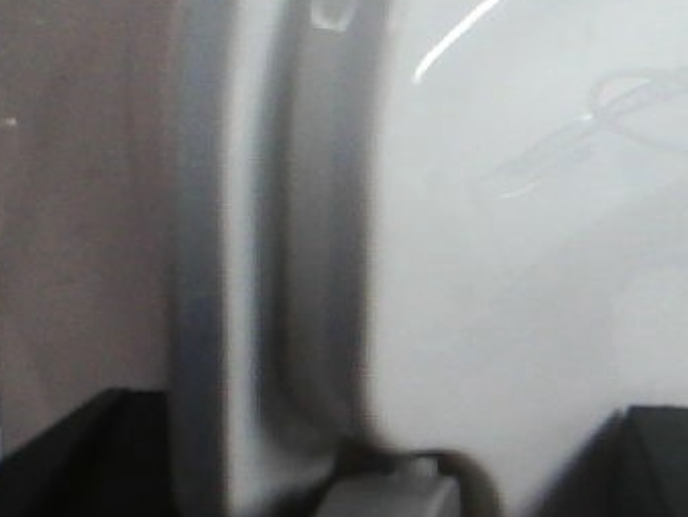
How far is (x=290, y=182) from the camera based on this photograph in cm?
8.5

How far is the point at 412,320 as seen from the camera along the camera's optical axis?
0.286 ft

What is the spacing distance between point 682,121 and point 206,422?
54 millimetres

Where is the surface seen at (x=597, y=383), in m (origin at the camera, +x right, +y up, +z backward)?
(0.026, -0.013, -0.103)

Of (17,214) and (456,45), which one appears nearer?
(456,45)

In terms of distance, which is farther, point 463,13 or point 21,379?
point 21,379

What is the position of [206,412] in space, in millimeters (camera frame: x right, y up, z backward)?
(-12, -14, -90)

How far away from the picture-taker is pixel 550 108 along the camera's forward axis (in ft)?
0.292

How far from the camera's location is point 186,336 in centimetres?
9.0

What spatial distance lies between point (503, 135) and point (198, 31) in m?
0.027

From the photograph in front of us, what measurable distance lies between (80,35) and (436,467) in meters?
0.056

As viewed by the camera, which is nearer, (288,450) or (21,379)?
(288,450)

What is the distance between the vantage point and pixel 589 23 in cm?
8.8

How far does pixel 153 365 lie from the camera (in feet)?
0.335

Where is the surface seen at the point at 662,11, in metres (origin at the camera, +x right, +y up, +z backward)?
(0.029, 0.023, -0.091)

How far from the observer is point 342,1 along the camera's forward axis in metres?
0.080

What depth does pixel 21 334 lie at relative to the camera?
0.419 feet

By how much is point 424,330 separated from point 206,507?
0.083ft

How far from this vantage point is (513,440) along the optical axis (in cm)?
9.9
